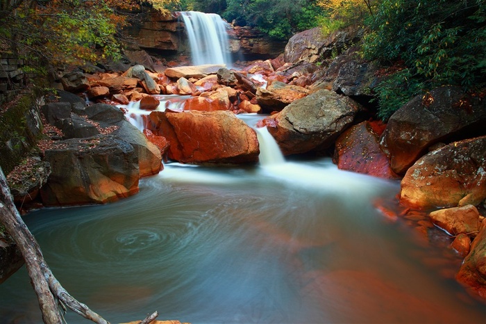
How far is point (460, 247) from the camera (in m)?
4.262
